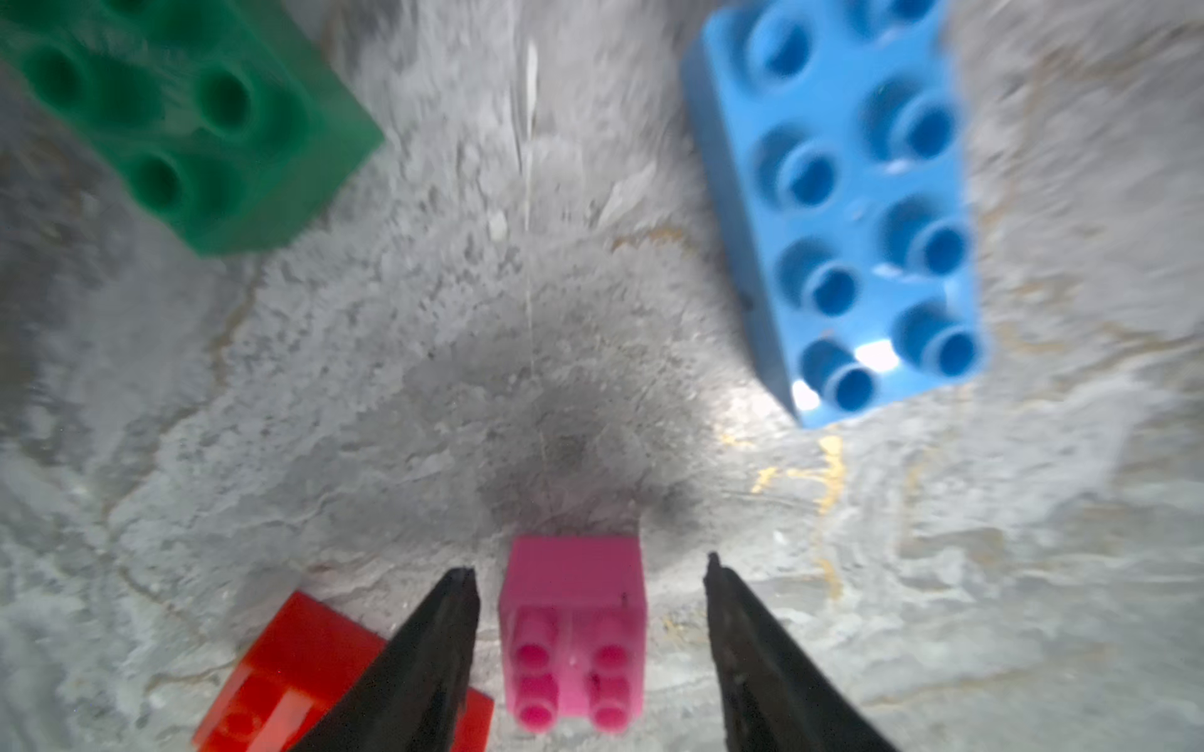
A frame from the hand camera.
Check whether the width of the pink brick at 574,625 is under 0.6 inches.
A) Yes
B) No

B)

Can you tell me whether the green brick at 195,111 or the pink brick at 574,625 is closer to the camera?
A) the pink brick
B) the green brick

B)

Tell which is farther away: the red brick at 287,677 or the light blue brick at 841,208.
A) the red brick
B) the light blue brick

A)

